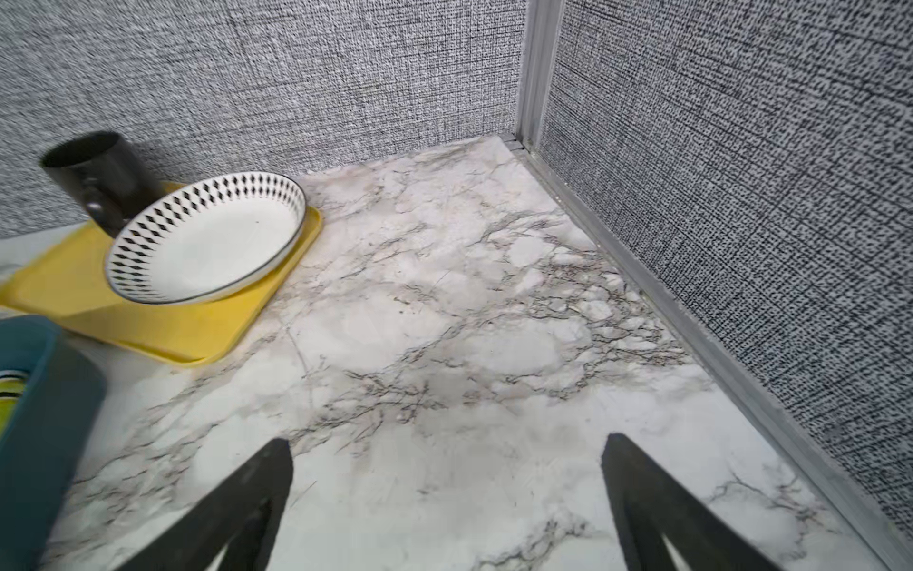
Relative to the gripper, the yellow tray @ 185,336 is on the left.
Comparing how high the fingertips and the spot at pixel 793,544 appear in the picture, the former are higher.
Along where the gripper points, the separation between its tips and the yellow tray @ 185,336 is 8 in.
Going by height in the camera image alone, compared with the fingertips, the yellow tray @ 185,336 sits higher.
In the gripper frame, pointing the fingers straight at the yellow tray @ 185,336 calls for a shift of 10 in to the left and 4 in down.
